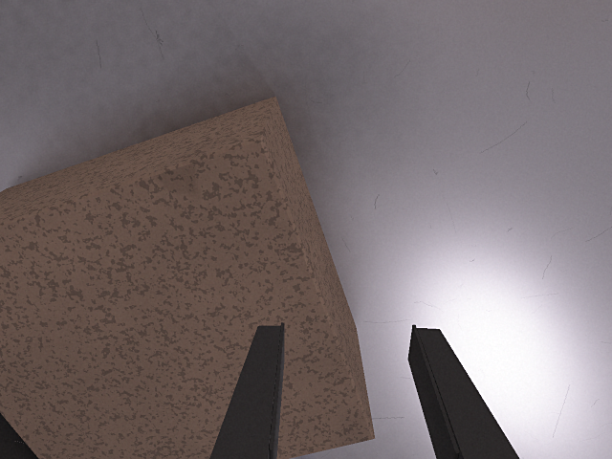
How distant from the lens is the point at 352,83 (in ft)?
0.557

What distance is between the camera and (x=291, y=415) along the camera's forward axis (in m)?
0.154

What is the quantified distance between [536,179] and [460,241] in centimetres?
3.9

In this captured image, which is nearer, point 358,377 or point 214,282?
point 214,282

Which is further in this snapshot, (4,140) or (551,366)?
(551,366)

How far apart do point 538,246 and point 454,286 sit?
40mm

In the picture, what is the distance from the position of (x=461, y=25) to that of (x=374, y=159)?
0.056 meters

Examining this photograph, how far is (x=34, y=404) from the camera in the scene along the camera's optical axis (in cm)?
15.1

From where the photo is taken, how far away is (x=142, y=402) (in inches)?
5.94

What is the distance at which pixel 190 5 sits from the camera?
0.158m

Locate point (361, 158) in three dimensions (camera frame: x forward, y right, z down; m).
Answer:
(0.182, 0.022, -0.028)

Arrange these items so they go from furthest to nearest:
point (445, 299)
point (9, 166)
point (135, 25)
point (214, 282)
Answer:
point (445, 299) > point (9, 166) > point (135, 25) > point (214, 282)

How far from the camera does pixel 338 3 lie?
158mm

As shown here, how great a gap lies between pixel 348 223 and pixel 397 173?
2.9 cm

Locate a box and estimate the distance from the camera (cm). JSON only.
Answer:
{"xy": [172, 297], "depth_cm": 13.4}

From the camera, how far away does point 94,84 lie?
17.0 centimetres

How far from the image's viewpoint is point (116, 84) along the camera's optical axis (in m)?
0.170

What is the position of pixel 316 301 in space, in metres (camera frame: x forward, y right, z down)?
(0.134, 0.003, 0.021)
